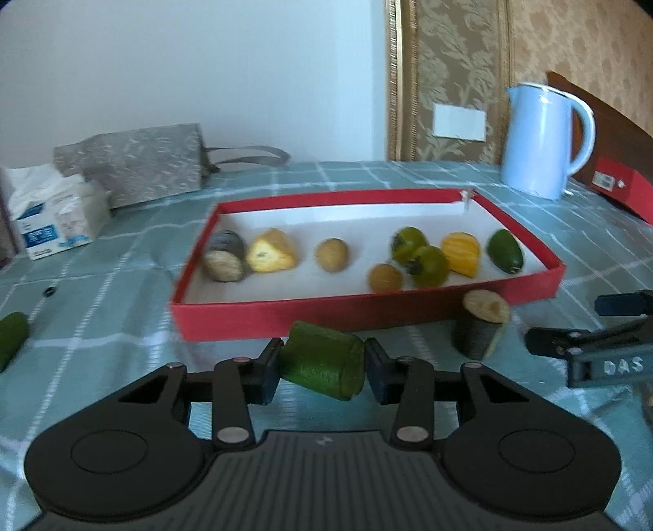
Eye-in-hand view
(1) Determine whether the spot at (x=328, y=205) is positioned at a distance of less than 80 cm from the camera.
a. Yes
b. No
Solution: a.
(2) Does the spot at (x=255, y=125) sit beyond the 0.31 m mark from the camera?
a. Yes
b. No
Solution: a.
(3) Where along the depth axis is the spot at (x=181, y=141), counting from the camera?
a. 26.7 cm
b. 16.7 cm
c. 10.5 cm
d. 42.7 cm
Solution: d.
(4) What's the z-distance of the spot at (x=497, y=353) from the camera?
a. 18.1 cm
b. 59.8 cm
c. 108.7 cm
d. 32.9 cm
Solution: a.
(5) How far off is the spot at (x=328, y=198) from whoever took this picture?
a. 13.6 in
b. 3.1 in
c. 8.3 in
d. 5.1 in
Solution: a.
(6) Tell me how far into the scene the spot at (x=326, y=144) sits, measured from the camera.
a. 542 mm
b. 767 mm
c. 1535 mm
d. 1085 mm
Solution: b.
